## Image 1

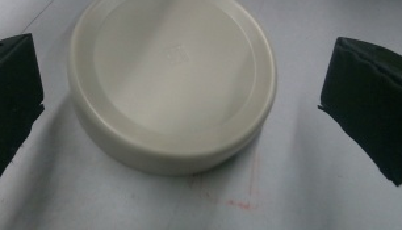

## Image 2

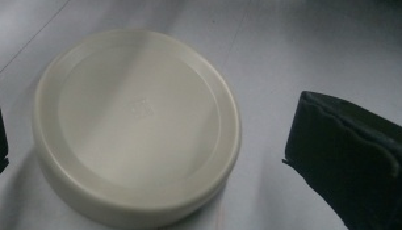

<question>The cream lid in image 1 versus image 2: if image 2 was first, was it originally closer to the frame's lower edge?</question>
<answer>yes</answer>
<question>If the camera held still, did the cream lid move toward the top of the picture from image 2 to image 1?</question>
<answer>yes</answer>
